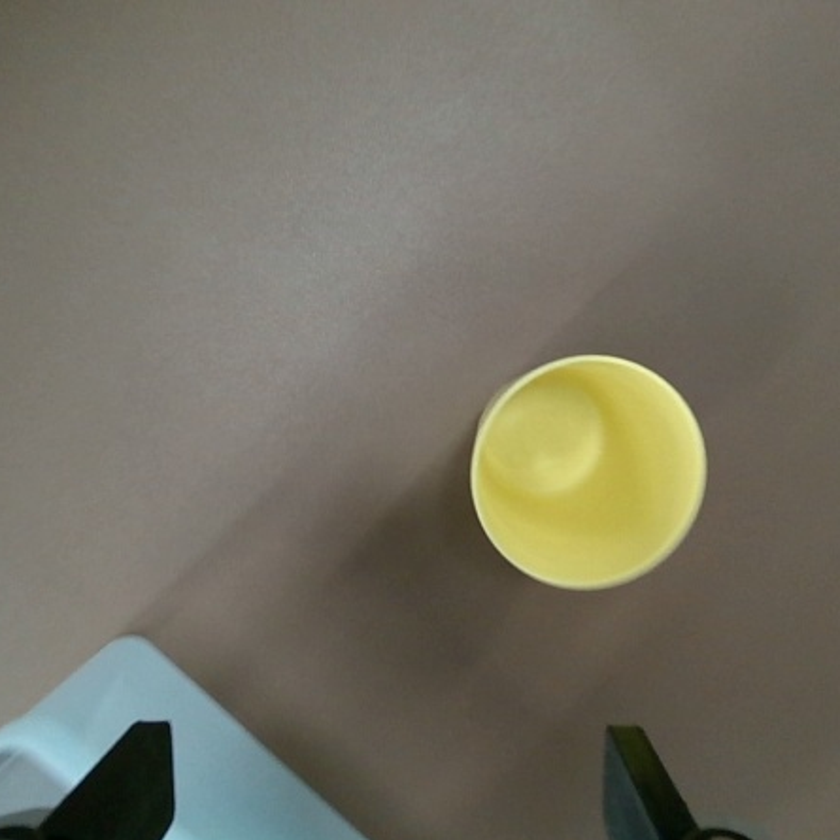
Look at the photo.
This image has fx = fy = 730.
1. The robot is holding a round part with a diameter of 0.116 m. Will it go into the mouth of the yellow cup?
No.
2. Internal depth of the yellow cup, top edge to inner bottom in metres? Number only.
0.084
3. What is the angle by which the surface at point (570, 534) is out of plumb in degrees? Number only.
5
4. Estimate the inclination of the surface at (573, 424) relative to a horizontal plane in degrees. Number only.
3
